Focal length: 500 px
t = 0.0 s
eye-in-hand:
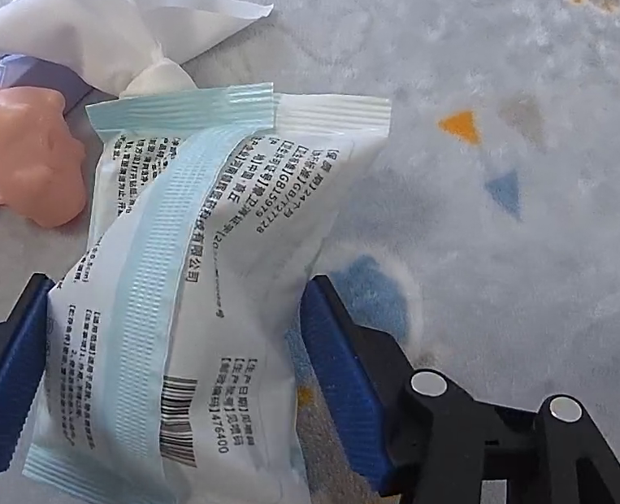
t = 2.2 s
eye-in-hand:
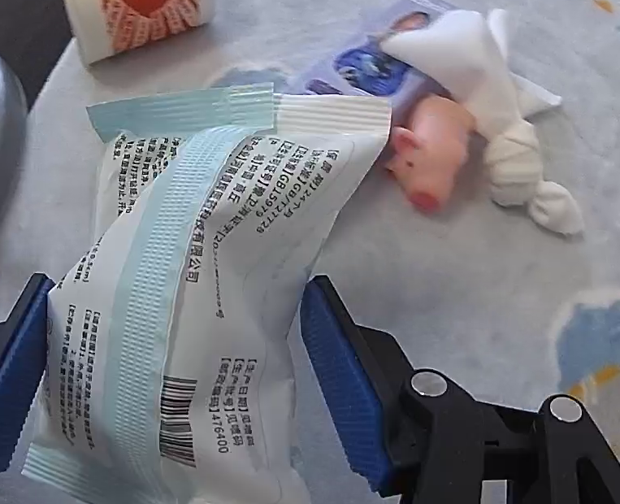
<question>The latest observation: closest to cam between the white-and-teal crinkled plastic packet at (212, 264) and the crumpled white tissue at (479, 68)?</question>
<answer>the white-and-teal crinkled plastic packet</answer>
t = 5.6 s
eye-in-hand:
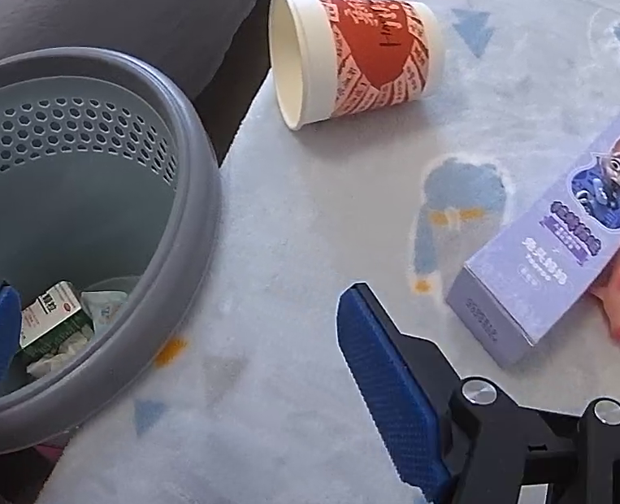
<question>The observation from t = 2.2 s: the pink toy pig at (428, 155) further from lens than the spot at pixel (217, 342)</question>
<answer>yep</answer>
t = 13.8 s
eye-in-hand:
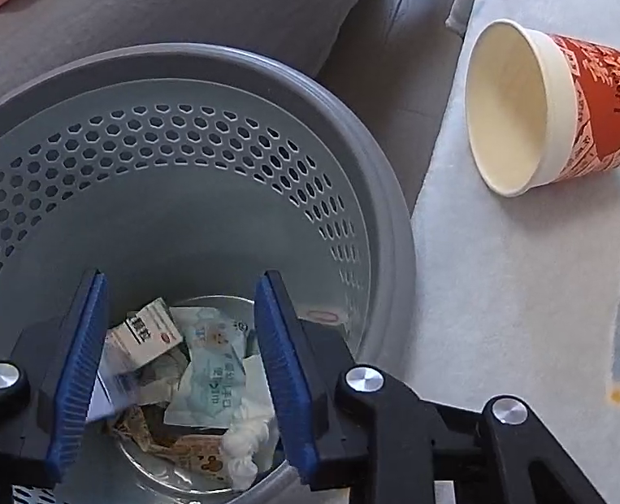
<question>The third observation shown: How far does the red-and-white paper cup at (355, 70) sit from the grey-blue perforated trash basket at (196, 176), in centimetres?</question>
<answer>8.9 cm</answer>
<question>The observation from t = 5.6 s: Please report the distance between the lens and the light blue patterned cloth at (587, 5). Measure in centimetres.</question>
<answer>32.7 cm</answer>
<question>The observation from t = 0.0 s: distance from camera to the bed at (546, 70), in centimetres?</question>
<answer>18.3 cm</answer>
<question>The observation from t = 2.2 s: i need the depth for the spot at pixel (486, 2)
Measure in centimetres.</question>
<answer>28.2 cm</answer>
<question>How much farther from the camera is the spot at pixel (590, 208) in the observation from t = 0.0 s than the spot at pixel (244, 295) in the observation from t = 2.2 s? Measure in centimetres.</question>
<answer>5.9 cm</answer>
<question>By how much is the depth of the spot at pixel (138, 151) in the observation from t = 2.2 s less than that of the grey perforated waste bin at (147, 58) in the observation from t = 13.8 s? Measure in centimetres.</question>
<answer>13.7 cm</answer>
